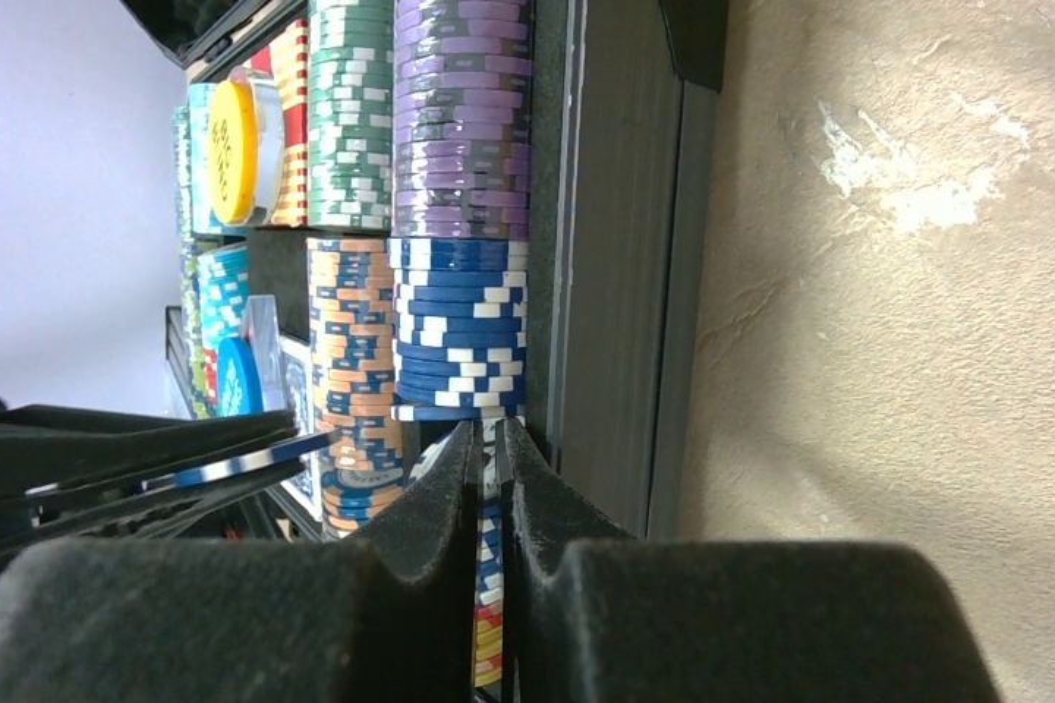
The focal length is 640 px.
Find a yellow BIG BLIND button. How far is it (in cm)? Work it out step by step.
Position in the image: (232, 110)
Edges: (232, 82), (232, 223)
Apparent size = 223 - 82 = 141 px
Physical size: about 4.7 cm
Depth = focal length * physical size / apparent size = 640 * 4.7 / 141 = 21.3 cm
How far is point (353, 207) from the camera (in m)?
0.173
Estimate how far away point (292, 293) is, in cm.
24.9
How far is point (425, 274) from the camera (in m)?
0.137
